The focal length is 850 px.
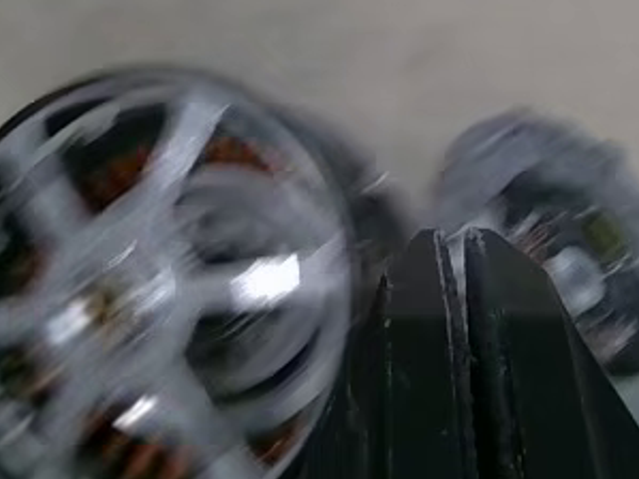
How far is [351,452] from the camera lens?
2.79 inches

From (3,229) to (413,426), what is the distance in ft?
0.308

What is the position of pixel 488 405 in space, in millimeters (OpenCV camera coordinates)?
(15, 14, 75)

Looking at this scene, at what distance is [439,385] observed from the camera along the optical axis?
0.239 feet

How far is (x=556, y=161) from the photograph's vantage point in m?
0.227

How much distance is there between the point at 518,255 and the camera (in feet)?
0.293

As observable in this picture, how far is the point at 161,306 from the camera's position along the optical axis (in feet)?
0.446

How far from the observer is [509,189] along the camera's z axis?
213mm

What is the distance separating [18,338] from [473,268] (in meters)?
0.083

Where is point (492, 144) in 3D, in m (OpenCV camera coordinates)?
(0.045, -0.025, 0.217)

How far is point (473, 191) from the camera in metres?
0.205

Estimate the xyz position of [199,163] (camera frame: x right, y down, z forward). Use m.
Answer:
(-0.020, -0.013, 0.141)

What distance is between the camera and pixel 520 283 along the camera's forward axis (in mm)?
83

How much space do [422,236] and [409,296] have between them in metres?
0.016

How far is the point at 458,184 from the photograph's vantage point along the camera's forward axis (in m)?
0.204
